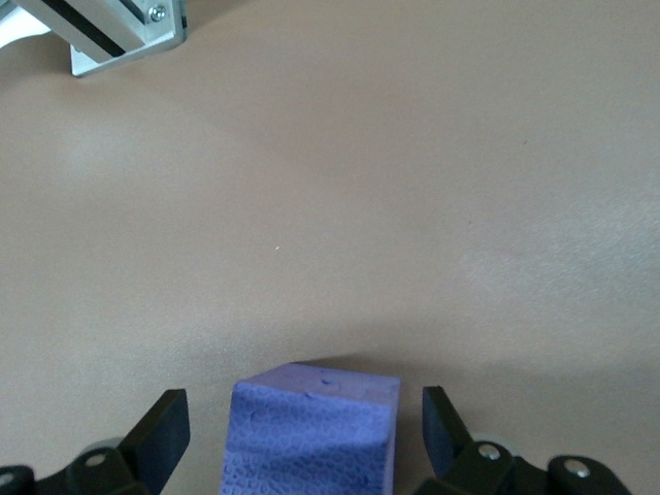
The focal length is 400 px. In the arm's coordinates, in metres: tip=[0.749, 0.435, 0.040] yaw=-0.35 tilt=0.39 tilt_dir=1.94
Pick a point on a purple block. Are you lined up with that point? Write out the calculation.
Purple block: at (310, 432)
Going straight down, the gripper lands at: (306, 394)
Error right in the picture ~ 0.008 m
Error up in the picture ~ -0.009 m
Picture right, in the arm's axes = (cos(yaw), sin(yaw)) = (cos(-0.35), sin(-0.35)) = (0.939, -0.343)
Picture up, in the arm's axes = (-sin(yaw), cos(yaw)) = (0.343, 0.939)
Move = error right * picture right + error up * picture up = 0.008 * (0.939, -0.343) + (-0.009) * (0.343, 0.939) = (0.004, -0.011) m
New position = tip + move = (0.749, 0.435) + (0.004, -0.011) = (0.753, 0.424) m
Distance to move = sqrt(0.004**2 + (-0.011)**2) = 0.012 m
Lined up (within 0.02 m)? 0.012 < 0.02, so yes
